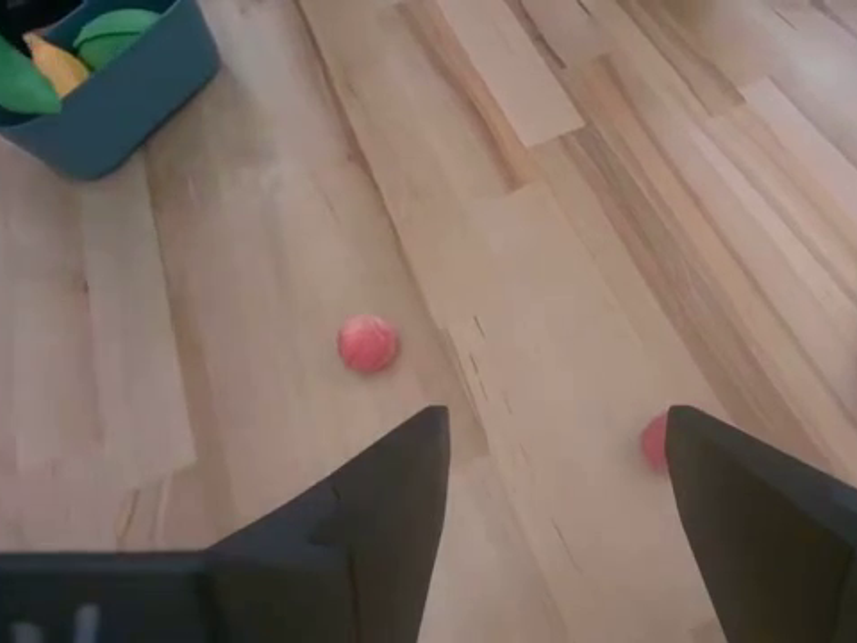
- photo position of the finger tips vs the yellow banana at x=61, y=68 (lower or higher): lower
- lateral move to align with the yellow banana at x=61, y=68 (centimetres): 29.8 left
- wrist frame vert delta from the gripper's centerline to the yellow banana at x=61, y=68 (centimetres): 8.0 up
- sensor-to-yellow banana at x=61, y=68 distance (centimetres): 36.6
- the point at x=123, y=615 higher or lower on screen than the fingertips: lower
